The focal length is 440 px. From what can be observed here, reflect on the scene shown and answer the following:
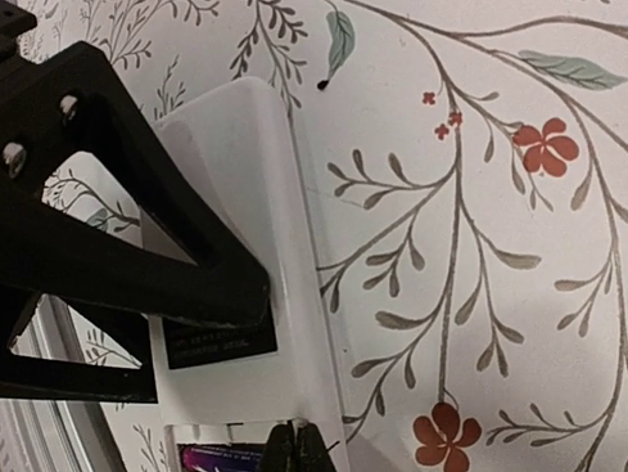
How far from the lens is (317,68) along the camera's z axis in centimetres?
13.1

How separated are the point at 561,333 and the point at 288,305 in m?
0.064

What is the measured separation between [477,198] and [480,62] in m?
0.037

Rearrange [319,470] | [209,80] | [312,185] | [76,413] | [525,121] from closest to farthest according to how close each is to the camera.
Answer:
[319,470]
[525,121]
[312,185]
[209,80]
[76,413]

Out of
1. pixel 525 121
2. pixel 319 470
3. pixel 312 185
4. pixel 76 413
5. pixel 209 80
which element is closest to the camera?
pixel 319 470

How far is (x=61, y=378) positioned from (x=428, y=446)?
0.103 metres

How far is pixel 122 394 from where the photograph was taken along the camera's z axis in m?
0.118

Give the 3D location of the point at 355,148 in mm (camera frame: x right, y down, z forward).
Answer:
(12, -24, 120)

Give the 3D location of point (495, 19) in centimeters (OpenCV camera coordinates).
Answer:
(5.0, -5.8, 10.3)

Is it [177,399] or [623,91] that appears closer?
[623,91]

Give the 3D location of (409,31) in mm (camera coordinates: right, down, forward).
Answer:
(28, -59, 116)

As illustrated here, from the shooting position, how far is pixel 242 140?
0.121 m

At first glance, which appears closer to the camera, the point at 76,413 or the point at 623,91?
the point at 623,91

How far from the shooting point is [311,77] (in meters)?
0.132

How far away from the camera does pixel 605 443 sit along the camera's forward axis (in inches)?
2.97

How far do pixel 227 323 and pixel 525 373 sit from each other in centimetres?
6.9

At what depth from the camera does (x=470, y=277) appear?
99 millimetres

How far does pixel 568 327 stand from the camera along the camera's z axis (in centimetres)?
8.5

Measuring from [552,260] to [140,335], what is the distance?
12.3 cm

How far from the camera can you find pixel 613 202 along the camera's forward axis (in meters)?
0.083

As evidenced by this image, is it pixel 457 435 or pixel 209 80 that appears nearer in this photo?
pixel 457 435

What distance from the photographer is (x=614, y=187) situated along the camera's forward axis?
0.274ft

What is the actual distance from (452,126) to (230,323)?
0.239 feet
